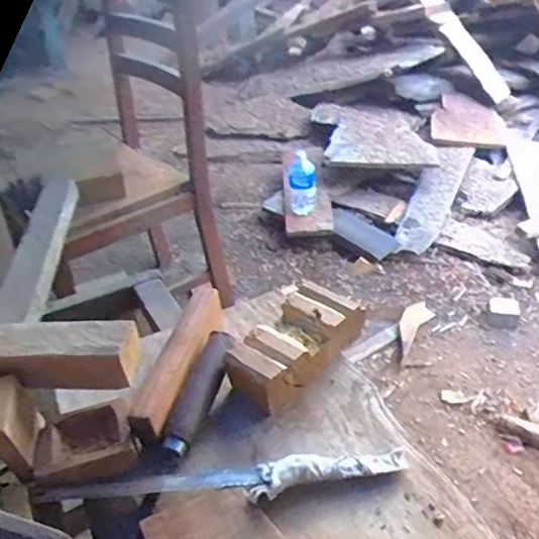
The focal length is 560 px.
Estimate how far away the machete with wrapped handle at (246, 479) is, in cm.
45.8
